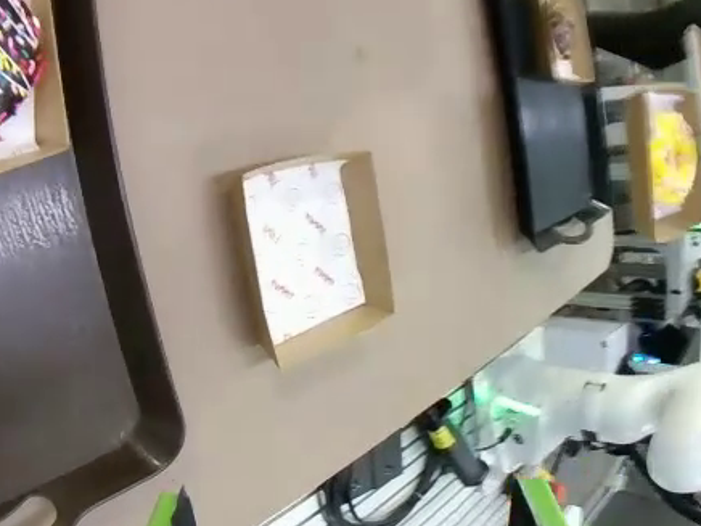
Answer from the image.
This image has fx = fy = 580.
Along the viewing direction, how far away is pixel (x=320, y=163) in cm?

Approx. 46.7 cm.

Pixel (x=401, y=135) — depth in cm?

Approx. 56.2 cm.

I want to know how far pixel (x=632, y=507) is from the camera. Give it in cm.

Approx. 357.7 cm.

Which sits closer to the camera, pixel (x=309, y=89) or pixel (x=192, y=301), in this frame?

Pixel (x=192, y=301).

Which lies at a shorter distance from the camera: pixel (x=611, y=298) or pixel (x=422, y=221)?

Pixel (x=422, y=221).

